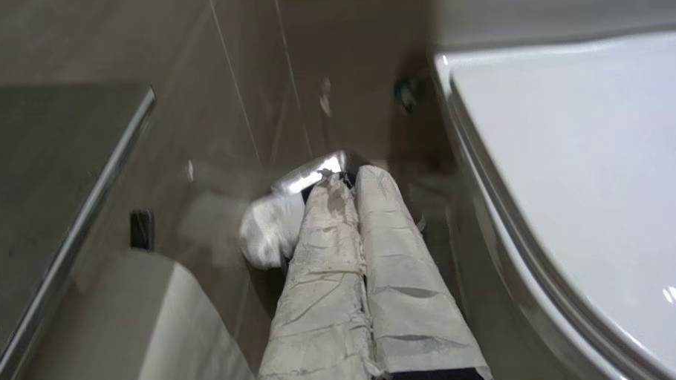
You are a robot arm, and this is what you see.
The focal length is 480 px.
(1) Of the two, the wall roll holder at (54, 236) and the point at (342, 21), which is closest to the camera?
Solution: the wall roll holder at (54, 236)
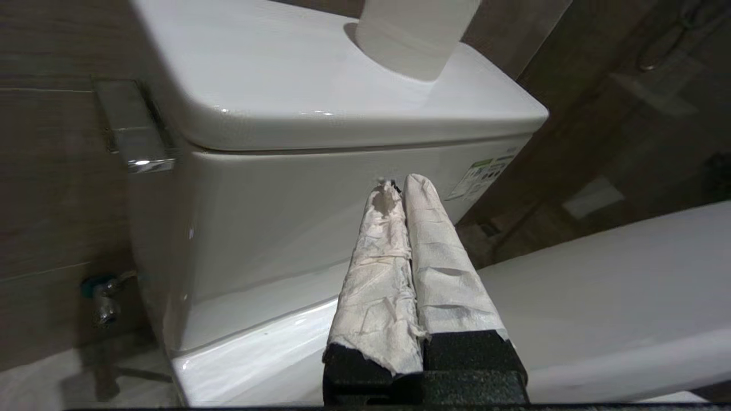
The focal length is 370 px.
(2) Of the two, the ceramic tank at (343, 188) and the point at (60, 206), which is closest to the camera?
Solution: the ceramic tank at (343, 188)
